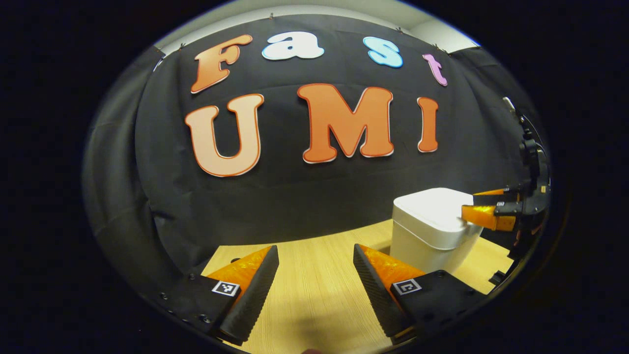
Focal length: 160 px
[INFO] the pale wooden tabletop near (314, 289) depth (from camera): 36.0 cm.
[INFO] nearer item, the spot at (404, 212) vs the spot at (215, 257): The spot at (404, 212).
[INFO] which farther the spot at (360, 224) vs the spot at (259, 112): The spot at (360, 224).
[INFO] the spot at (310, 161) z-depth: 51.6 cm.
[INFO] farther object (the spot at (211, 170) | the spot at (327, 240)): The spot at (327, 240).
